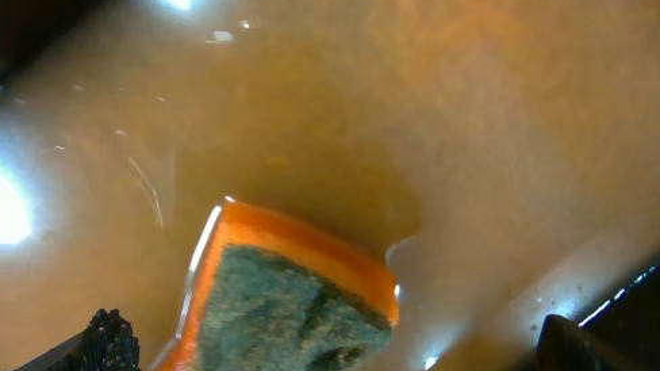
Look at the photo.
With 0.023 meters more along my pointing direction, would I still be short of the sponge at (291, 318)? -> No.
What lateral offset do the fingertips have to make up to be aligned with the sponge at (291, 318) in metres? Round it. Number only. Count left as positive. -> +0.01
